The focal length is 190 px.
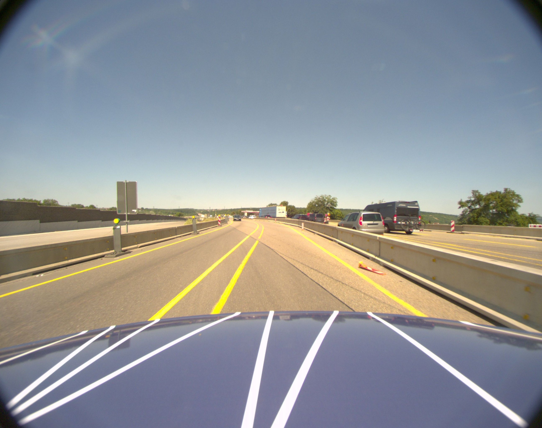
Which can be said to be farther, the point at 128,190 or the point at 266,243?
the point at 128,190

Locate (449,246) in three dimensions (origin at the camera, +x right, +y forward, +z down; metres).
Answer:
(8.42, 9.05, 1.47)

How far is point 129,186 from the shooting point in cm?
1162

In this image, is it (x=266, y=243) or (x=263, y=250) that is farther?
(x=266, y=243)

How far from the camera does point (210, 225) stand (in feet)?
68.3

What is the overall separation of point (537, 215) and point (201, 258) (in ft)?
230

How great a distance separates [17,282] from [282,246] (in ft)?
27.7

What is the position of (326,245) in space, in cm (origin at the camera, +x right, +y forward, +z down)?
(275, 959, 147)

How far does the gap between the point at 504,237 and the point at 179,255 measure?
72.4ft

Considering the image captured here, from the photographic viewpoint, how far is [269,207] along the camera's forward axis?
173 ft

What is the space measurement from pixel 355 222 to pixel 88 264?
12.6 meters

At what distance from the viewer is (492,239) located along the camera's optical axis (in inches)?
541

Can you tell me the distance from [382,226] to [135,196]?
14.7 metres

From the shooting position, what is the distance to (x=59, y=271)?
5888 millimetres

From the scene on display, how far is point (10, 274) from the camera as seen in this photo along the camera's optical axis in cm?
485

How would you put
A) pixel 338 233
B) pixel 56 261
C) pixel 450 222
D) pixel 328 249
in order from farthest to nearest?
pixel 450 222 → pixel 338 233 → pixel 328 249 → pixel 56 261

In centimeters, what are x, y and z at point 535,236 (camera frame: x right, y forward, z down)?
(1738, 1256, 133)

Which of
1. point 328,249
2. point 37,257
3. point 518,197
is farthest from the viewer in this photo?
point 518,197

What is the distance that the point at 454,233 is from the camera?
57.7ft

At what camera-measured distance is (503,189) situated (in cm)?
4619

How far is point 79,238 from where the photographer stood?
21.1m

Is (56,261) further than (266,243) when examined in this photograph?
No

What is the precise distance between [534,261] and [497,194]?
60.4m
